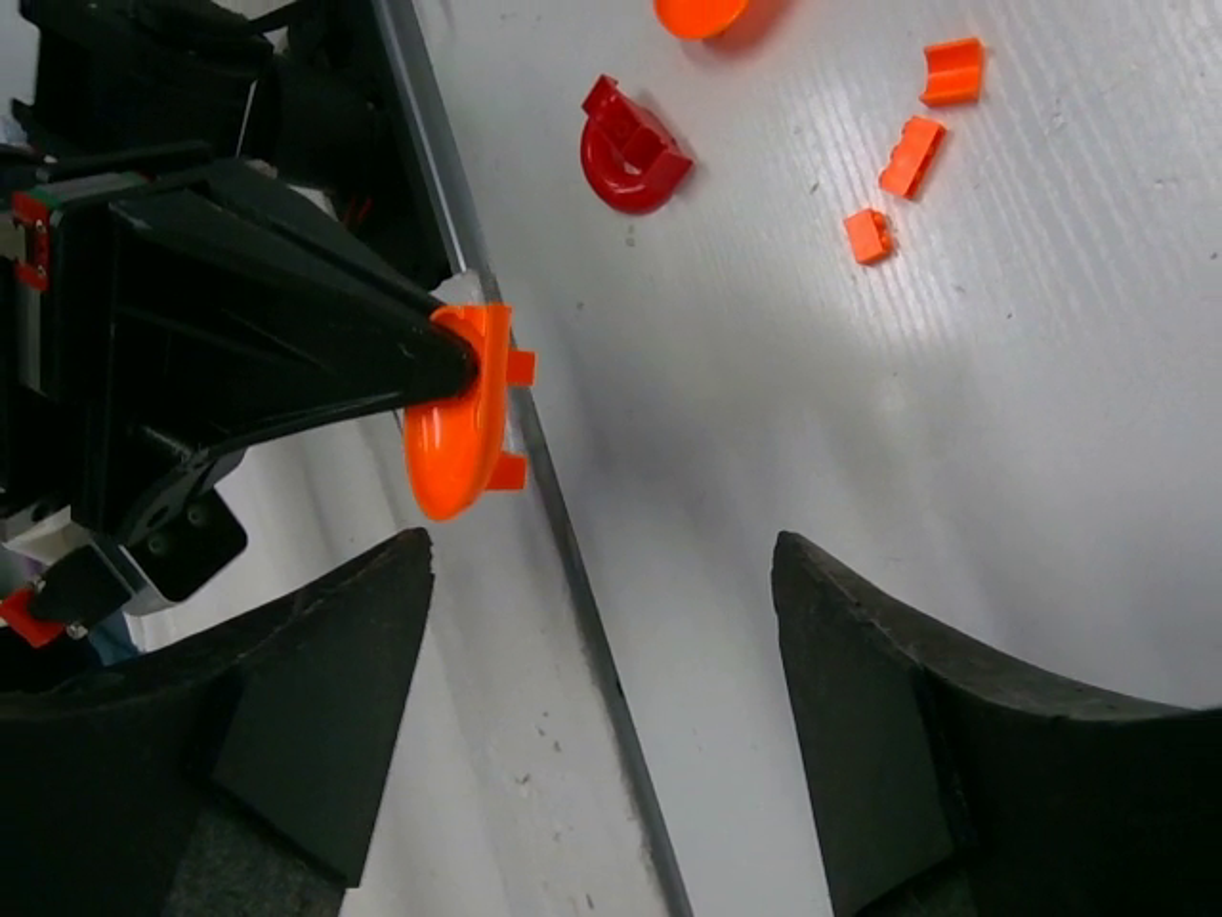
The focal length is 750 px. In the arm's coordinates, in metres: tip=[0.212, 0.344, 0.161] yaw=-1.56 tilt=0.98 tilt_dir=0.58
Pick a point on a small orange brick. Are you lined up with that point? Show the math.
Small orange brick: pixel (867, 230)
Going straight down, the gripper lands at: (875, 474)
Offset right in the picture ≈ -0.002 m
Offset up in the picture ≈ 0.083 m
Picture right, in the arm's axes = (cos(yaw), sin(yaw)) = (cos(-1.56), sin(-1.56)) = (0.011, -1.000)
Picture up, in the arm's axes = (-sin(yaw), cos(yaw)) = (1.000, 0.011)
Move = offset right · picture right + offset up · picture up = -0.002 · (0.011, -1.000) + 0.083 · (1.000, 0.011) = (0.083, 0.003) m
Target = tip + move = (0.212, 0.344) + (0.083, 0.003) = (0.295, 0.347) m
Length of the move = √(0.083² + 0.003²) = 0.083 m
Lined up (within 0.02 m)? 0.083 ≥ 0.02, so no
